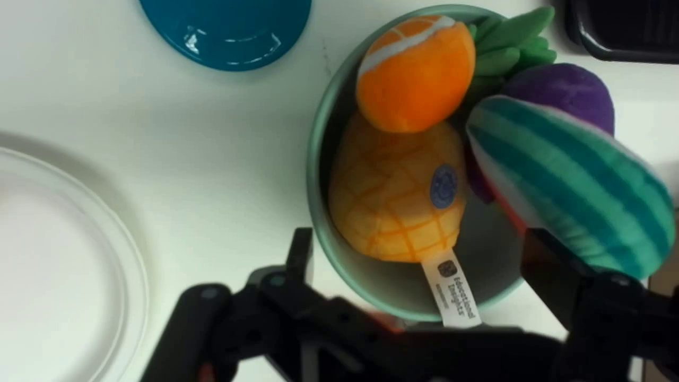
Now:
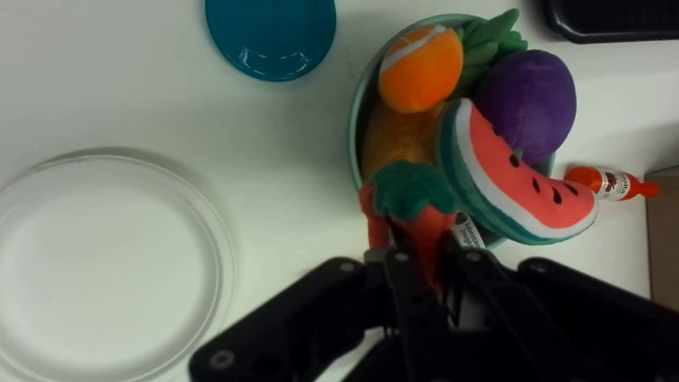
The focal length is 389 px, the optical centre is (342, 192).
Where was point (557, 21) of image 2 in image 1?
[581, 31]
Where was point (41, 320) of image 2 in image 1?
out of view
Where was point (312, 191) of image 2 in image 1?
[268, 213]
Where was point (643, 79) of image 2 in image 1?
[665, 108]
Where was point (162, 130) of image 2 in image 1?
[67, 122]
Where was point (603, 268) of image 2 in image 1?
hidden
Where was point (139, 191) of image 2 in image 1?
[30, 200]
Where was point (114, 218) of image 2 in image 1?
out of view
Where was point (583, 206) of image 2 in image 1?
hidden
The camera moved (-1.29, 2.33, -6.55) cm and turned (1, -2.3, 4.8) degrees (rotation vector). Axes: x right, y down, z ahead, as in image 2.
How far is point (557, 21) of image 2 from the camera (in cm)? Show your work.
Same point in image 1: (581, 31)
Lens distortion: small
Corrected for the turn = (581, 31) rotated by (-1, 2.3, -4.8) degrees = (587, 15)
Shift in x = 587 - 557 = 30 px
Pixels from centre = 587 - 342 = 245 px
Depth = (focal length * move right - pixels from centre * move ahead) / shift = (389 * (-1.29) - 245 * (-6.55)) / 30 = (-501.81 - (-1604.75)) / 30 = 1102.94 / 30 = 36.8 cm
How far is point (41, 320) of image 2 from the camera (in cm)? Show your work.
Same point in image 1: out of view, so can't triangulate
Estimated depth ~ 27.5 cm
